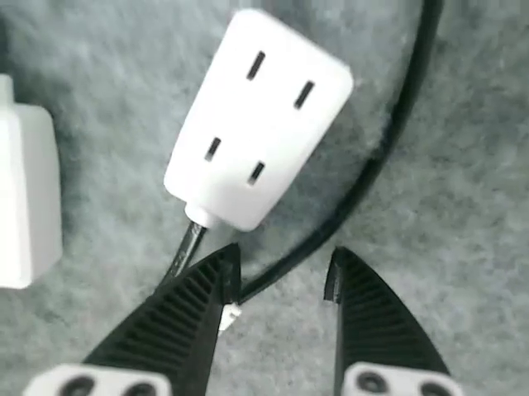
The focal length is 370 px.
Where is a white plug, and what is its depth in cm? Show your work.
Position in the image: (274, 91)
Endpoints: (196, 96), (303, 163)
Apparent span = √((303 − 196)² + (163 − 96)²) = 126 px
True span ≈ 2.9 cm
Distance from the camera = focal length × true span / apparent span = 370 × 2.9 / 126 = 8.5 cm
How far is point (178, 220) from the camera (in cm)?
11.7
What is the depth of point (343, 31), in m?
0.096
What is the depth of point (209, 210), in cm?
9.8
